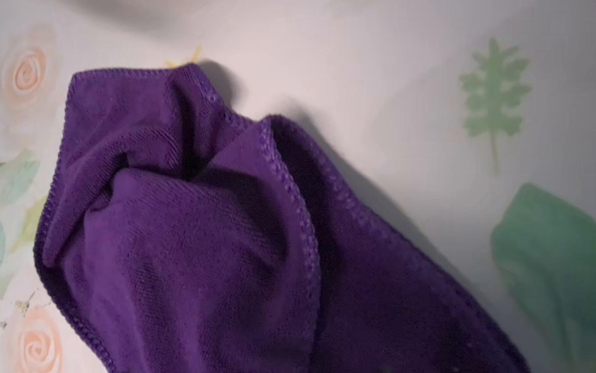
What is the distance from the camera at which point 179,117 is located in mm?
145

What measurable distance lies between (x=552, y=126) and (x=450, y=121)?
3.0 cm

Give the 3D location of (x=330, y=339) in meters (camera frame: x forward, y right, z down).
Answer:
(0.129, 0.011, 0.055)

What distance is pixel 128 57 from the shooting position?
0.182 meters

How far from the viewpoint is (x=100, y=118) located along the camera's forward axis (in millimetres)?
155

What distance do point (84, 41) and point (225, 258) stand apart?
174 mm

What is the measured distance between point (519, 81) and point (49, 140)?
0.245 metres

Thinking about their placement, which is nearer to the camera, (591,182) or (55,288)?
(591,182)

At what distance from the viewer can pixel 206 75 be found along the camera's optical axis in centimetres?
16.6

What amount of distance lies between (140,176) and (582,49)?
0.543 ft

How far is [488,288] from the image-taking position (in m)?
0.125

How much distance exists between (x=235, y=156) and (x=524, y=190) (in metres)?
0.105

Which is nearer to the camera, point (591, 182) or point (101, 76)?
point (591, 182)

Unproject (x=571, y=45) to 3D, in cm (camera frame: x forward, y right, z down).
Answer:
(13.2, 9.2, -4.5)

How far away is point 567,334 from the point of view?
4.69 inches

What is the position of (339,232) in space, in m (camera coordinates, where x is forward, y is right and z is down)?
(0.133, 0.015, 0.017)

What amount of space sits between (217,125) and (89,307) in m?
0.108

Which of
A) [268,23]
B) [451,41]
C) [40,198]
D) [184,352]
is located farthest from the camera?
[40,198]

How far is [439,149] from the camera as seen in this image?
0.446 feet

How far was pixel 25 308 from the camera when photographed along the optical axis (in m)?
0.174

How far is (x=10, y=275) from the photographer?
181 mm

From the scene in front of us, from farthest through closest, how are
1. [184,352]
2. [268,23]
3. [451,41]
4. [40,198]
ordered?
1. [40,198]
2. [268,23]
3. [451,41]
4. [184,352]

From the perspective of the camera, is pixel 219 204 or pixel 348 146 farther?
pixel 348 146
